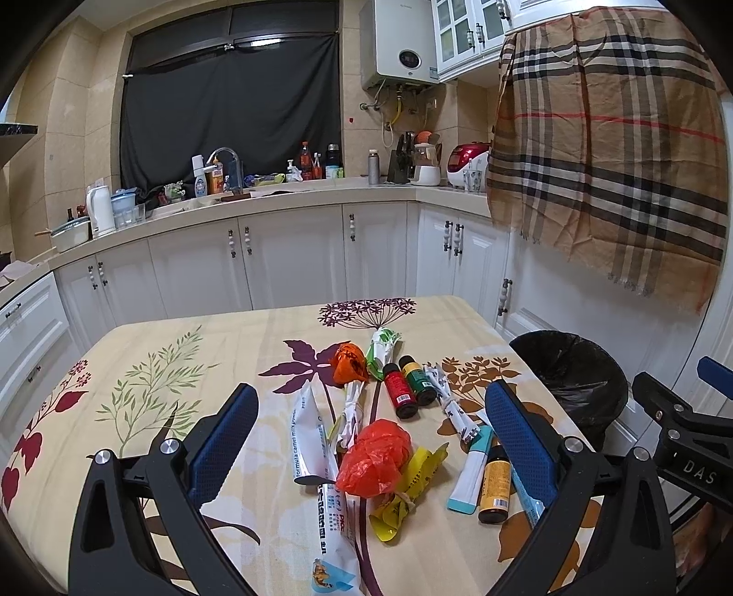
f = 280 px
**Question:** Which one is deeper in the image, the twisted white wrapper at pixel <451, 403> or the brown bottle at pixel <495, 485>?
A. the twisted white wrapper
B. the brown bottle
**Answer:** A

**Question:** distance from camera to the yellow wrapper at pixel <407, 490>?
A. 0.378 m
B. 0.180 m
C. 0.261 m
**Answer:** B

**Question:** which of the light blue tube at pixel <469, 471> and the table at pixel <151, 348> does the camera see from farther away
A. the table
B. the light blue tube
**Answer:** A

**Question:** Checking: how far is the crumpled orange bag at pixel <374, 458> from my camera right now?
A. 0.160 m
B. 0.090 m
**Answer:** A

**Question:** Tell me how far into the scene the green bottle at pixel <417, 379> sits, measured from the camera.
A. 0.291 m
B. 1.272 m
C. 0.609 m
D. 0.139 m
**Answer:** A

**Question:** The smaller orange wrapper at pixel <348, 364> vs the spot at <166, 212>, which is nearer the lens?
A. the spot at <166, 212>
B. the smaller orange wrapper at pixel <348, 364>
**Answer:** B

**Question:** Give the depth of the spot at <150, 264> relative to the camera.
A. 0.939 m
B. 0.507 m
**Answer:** A

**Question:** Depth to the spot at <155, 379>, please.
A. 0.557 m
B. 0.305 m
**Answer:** B

